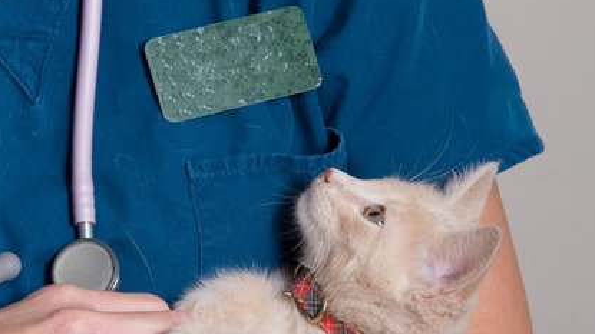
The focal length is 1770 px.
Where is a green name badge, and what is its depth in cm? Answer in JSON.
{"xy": [232, 63], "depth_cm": 76.7}
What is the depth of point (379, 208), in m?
0.838
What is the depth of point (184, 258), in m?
0.773
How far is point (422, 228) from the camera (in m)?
0.842
